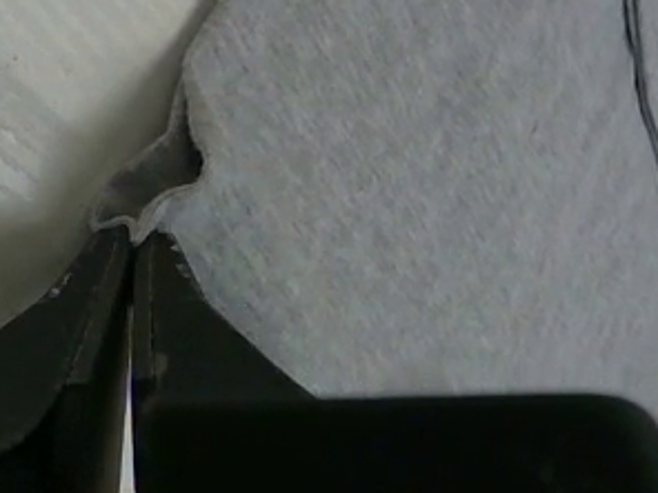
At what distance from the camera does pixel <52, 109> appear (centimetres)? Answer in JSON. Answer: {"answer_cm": 13.5}
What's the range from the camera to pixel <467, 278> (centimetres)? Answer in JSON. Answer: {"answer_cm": 27.4}
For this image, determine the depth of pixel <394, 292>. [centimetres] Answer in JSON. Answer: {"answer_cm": 23.9}
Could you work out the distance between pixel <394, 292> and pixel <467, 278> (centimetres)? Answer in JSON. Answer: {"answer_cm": 4.3}
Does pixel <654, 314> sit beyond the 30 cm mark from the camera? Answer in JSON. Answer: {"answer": true}
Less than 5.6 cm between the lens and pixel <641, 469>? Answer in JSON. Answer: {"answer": true}
